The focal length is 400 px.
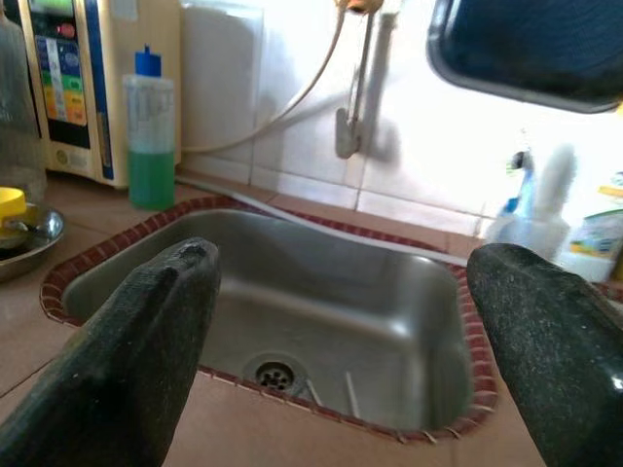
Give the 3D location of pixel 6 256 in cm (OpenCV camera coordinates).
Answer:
(-28.0, 2.7, 35.7)

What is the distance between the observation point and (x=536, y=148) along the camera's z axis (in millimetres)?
538

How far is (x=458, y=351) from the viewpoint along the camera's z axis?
1.277 feet

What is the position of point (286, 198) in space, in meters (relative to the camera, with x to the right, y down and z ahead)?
(-0.040, -0.047, 0.644)

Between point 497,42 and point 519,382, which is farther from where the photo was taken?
point 497,42

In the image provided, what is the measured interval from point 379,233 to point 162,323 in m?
0.520

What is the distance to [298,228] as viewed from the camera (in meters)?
0.580

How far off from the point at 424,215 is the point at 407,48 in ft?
0.809

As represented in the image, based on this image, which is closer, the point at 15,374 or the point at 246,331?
the point at 15,374

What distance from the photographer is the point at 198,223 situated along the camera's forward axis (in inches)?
22.65

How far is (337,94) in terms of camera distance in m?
0.586

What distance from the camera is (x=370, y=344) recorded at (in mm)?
573

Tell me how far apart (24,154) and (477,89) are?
584 millimetres

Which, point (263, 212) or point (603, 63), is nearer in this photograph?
point (603, 63)

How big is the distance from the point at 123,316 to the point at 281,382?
479 mm

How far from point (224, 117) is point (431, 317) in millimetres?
449

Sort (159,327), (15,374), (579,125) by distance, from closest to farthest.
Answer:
(159,327) < (15,374) < (579,125)

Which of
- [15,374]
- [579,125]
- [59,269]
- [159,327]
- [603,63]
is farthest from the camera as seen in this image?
[579,125]

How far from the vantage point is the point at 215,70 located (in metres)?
0.624

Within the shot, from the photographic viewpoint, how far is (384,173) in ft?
1.997

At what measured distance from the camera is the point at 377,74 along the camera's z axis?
56.0 cm

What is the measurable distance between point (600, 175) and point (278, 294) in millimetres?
461

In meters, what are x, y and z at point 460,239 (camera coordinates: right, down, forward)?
(0.226, 0.019, 0.584)
